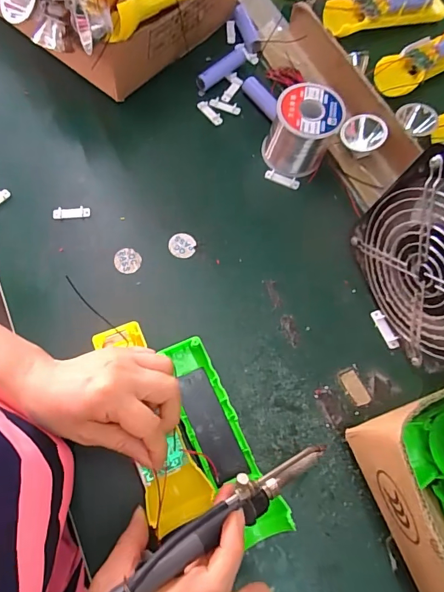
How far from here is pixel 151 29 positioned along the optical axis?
40.5 centimetres

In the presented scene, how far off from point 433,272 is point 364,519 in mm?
202

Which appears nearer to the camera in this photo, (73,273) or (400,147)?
(73,273)

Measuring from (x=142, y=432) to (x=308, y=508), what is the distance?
6.22 inches

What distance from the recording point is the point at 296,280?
408 mm

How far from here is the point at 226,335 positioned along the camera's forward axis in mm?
380

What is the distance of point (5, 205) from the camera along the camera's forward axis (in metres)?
0.393

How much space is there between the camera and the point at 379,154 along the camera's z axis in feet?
1.483

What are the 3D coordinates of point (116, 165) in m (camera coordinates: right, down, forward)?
(-0.120, -0.145, 0.433)

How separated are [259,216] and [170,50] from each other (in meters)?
0.223

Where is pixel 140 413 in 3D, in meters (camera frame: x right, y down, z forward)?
(-0.057, 0.079, 0.271)

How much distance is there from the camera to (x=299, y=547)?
0.328m

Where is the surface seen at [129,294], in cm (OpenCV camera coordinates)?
(-9.2, -0.2, 38.0)

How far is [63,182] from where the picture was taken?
1.360 feet

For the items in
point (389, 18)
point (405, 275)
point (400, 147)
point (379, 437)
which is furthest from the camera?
point (389, 18)

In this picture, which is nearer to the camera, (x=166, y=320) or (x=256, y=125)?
(x=166, y=320)

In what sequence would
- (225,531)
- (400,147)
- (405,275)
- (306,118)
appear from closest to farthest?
(225,531), (405,275), (306,118), (400,147)

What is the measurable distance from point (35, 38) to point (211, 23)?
21.7cm

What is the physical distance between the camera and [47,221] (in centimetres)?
39.1

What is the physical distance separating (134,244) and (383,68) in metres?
0.373

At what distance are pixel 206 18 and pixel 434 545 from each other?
1.783 ft

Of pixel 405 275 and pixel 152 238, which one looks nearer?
pixel 405 275

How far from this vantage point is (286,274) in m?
0.409
